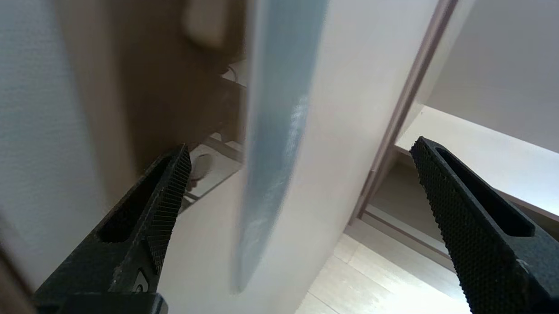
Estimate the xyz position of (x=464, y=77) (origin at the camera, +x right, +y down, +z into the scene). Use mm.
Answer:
(749, -323, 1207)

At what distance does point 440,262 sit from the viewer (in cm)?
111.1

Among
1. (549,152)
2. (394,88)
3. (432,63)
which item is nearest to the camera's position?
(394,88)

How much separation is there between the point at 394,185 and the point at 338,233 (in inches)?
18.13

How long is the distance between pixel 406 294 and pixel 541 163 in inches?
26.64

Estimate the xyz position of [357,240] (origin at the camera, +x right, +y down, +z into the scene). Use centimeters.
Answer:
(30.1, 32.0, 114.0)

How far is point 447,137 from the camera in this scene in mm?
1118

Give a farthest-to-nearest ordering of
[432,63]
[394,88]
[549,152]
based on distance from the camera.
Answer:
1. [549,152]
2. [432,63]
3. [394,88]

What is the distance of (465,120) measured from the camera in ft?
4.14

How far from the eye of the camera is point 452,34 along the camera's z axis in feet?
3.35

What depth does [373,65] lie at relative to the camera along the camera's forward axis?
1.589 ft

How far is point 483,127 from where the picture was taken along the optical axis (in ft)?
4.03

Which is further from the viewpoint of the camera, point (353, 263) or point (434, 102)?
point (434, 102)

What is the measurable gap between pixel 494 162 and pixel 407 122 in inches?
12.78

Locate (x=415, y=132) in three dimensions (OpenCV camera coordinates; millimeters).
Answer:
(503, -92, 1107)

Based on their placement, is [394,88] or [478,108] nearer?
[394,88]

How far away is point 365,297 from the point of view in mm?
973

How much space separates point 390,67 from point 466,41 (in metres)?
0.78

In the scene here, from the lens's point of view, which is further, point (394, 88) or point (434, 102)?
point (434, 102)

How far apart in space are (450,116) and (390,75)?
786mm

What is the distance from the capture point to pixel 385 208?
4.007 ft

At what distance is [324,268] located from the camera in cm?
102.8

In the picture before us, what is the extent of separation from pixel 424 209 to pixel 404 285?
1.192 feet
